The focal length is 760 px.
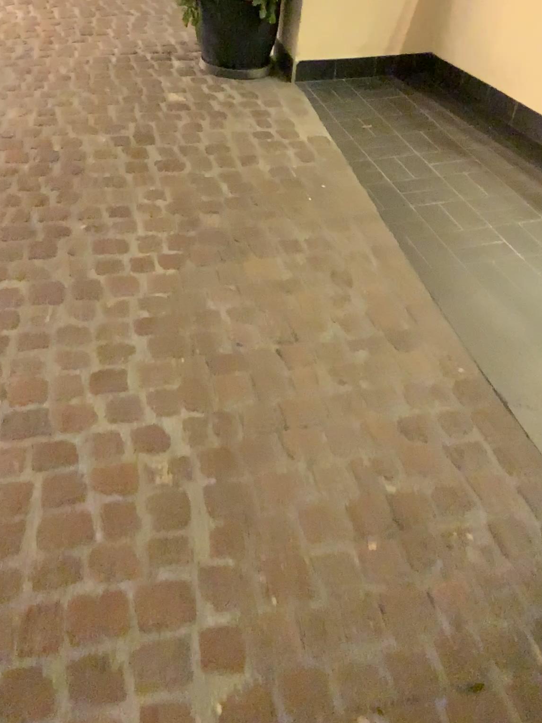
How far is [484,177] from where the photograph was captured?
288 cm

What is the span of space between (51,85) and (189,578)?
107 inches

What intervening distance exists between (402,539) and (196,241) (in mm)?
1249

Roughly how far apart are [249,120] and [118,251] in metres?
1.21

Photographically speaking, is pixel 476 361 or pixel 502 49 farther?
pixel 502 49

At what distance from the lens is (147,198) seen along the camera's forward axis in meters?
2.60

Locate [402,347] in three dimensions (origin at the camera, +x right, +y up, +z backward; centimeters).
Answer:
(35, 4, -204)

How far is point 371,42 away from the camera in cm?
362

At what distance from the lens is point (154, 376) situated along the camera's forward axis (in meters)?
1.88

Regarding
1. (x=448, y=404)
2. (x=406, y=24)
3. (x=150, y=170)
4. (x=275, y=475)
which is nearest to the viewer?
(x=275, y=475)

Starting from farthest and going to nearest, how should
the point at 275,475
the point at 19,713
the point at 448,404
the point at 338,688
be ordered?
1. the point at 448,404
2. the point at 275,475
3. the point at 338,688
4. the point at 19,713

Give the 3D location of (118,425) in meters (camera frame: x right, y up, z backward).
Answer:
(-0.35, -0.15, -1.73)

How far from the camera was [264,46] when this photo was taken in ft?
11.9

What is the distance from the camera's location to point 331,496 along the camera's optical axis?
1614 millimetres

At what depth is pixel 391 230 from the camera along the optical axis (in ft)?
8.38

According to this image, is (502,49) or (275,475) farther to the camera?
(502,49)

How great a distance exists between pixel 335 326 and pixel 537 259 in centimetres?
78

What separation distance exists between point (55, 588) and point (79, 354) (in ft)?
2.27

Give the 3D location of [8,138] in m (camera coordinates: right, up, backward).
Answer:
(-1.02, 0.87, -2.90)

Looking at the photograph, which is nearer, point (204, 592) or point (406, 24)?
point (204, 592)

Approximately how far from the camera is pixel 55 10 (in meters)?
4.34

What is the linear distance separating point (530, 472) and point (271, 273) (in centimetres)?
97

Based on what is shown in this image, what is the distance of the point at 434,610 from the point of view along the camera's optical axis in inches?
55.8
